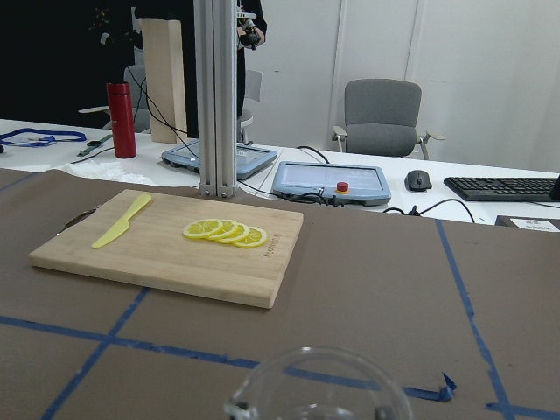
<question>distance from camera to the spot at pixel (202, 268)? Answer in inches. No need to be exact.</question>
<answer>21 in.</answer>
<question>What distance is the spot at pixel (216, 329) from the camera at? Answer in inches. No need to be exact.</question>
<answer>18 in.</answer>
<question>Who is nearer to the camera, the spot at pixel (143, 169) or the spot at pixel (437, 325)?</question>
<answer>The spot at pixel (437, 325).</answer>
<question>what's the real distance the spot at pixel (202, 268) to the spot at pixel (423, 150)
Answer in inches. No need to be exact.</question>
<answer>80 in.</answer>
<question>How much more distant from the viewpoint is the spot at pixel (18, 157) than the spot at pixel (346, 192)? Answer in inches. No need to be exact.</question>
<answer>9 in.</answer>
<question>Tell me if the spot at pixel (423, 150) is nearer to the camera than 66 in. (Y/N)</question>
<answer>N.</answer>
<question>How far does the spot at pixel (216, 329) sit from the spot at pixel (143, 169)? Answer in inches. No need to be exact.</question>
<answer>33 in.</answer>
